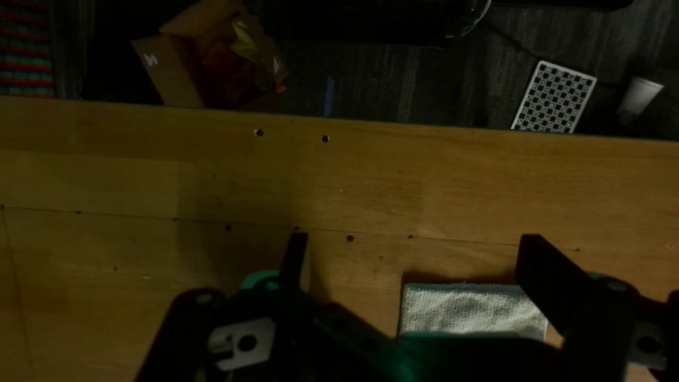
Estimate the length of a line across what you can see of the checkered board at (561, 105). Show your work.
Physical span ≈ 20.4 cm
Edges: (526, 91), (581, 114)
Span in pixels = √((581 - 526)² + (114 - 91)²) = 60 px
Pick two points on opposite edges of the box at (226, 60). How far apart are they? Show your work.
Physical span ≈ 39.5 cm
Edges: (161, 97), (268, 37)
Span in pixels = √((268 - 161)² + (97 - 37)²) = 123 px
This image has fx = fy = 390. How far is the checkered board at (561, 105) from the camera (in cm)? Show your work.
Depth = focal length × physical span / span in pixels = 390 × 20.4 / 60 = 132.6 cm
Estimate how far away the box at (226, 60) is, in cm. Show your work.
Depth = focal length × physical span / span in pixels = 390 × 39.5 / 123 = 125.2 cm
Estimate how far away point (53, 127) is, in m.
0.48
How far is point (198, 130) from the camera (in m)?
0.48
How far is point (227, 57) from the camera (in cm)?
129.2
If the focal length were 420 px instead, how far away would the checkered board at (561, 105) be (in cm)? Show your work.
Depth = focal length × physical span / span in pixels = 420 × 20.4 / 60 = 142.8 cm
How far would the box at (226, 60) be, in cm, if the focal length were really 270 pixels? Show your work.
Depth = focal length × physical span / span in pixels = 270 × 39.5 / 123 = 86.7 cm
